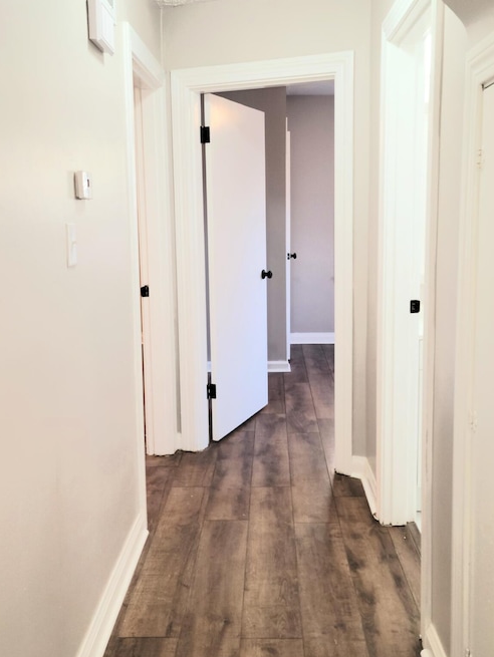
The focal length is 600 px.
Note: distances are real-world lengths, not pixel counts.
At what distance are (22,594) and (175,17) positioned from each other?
110 inches

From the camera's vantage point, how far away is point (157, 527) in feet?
8.76

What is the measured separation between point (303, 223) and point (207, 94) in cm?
297

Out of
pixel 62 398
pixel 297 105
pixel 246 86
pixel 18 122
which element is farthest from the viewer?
pixel 297 105

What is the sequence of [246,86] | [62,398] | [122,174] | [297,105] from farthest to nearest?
1. [297,105]
2. [246,86]
3. [122,174]
4. [62,398]

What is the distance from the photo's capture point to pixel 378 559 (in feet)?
7.75

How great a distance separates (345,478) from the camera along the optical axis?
122 inches

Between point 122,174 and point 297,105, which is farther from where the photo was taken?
point 297,105

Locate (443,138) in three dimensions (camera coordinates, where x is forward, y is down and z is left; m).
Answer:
(1.63, -0.52, -0.54)

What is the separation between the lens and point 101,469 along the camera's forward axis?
1967 millimetres

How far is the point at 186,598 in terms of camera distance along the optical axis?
215cm

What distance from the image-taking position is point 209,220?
11.3 feet

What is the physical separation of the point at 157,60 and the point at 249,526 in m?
2.28

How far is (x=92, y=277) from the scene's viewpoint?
1.87m

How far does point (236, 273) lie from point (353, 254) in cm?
97

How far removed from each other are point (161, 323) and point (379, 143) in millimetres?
1472

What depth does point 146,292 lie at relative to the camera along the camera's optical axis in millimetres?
3251

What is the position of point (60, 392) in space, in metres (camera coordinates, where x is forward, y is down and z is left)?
(1.57, 0.17, 0.48)

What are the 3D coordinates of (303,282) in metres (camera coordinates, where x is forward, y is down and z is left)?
(6.23, -0.48, -0.59)

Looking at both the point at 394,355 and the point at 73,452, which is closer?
the point at 73,452

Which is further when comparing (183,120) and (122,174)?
(183,120)

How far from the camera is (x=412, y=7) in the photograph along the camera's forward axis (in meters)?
2.00

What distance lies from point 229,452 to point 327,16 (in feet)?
7.72
